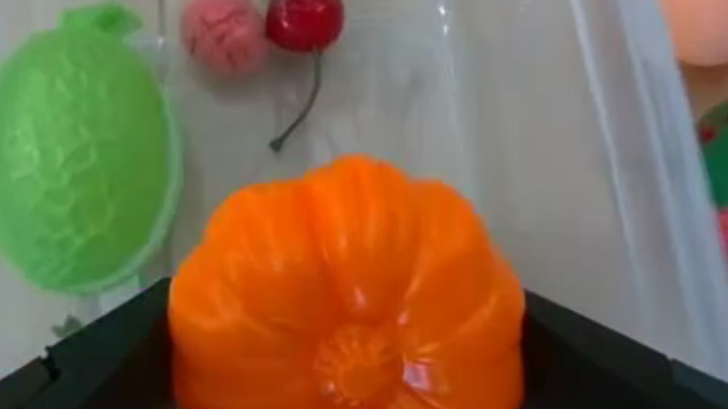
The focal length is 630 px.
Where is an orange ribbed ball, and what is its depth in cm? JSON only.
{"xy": [344, 334], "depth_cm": 8.6}
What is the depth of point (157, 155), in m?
0.154
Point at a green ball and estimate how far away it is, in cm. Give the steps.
Position in the image: (74, 151)
Edge pixels: (40, 34), (113, 290)
Span in the image = √((113 - 40)² + (290 - 34)²) = 266 px
Physical span ≈ 6.5 cm
Depth = focal length · physical span / span in the image = 630 · 6.5 / 266 = 15.4 cm
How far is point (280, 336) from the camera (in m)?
0.084
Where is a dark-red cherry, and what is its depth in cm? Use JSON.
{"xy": [304, 16], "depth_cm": 18.2}
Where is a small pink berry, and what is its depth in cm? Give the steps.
Position in the image: (224, 33)
Edge pixels: (182, 38), (264, 30)
Span in the image = √((264 - 182)² + (38 - 30)²) = 82 px
Physical span ≈ 2.5 cm
Depth = focal length · physical span / span in the image = 630 · 2.5 / 82 = 19.2 cm
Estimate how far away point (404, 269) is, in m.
0.084
